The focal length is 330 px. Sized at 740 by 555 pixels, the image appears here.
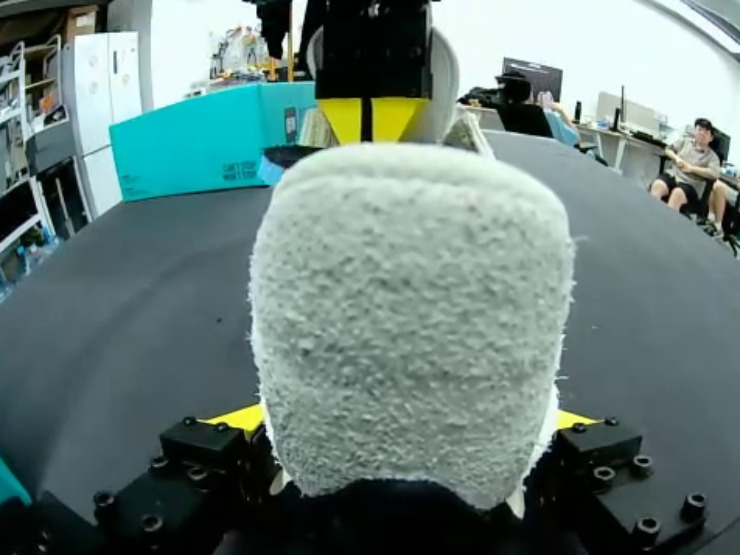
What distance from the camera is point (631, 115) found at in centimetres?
229.3

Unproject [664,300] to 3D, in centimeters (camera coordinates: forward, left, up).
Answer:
(18.2, -23.1, -1.8)

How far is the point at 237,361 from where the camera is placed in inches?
6.39

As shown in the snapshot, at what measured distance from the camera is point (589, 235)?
0.276 metres

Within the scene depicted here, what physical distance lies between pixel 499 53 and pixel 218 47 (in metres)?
2.823

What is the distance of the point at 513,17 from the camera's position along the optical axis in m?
2.115

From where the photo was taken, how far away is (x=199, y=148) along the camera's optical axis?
15.25 inches

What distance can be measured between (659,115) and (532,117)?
7.978 ft

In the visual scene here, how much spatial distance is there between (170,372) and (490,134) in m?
0.896

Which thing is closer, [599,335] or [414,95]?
[414,95]

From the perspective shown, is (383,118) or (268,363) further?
(383,118)

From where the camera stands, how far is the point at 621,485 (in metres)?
0.044

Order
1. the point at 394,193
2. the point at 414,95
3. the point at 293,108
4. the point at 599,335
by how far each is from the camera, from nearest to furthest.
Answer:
the point at 394,193, the point at 414,95, the point at 599,335, the point at 293,108

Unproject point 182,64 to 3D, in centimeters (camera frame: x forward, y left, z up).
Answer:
(252.3, 205.8, 223.3)

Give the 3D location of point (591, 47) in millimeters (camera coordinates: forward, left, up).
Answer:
(2092, -2118, 2327)

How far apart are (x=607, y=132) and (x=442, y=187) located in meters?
3.132

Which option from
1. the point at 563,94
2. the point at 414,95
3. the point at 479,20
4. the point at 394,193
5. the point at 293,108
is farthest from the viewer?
the point at 563,94

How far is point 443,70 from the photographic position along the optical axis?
0.117 meters

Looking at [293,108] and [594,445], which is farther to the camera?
[293,108]

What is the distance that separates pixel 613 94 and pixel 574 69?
48.8 cm

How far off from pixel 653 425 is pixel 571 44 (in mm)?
3579

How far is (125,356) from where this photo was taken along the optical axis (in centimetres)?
16.1

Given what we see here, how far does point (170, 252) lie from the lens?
10.77 inches
